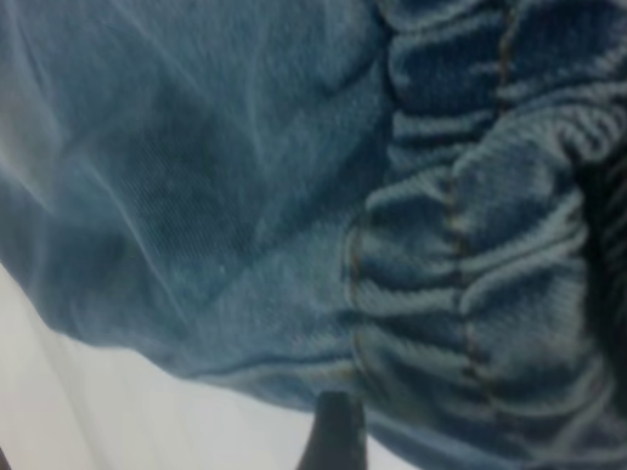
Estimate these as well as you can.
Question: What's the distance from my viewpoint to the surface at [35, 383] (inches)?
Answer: 22.6 inches

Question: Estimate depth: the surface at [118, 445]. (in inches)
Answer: 18.4 inches

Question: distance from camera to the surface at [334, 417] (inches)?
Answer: 4.4 inches

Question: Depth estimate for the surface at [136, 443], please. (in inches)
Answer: 17.1 inches

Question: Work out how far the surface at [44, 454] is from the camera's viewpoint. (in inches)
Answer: 26.6 inches

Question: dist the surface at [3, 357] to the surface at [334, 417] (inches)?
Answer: 23.3 inches

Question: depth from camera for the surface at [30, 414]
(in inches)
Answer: 25.3 inches

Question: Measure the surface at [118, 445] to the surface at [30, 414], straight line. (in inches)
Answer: 8.6 inches

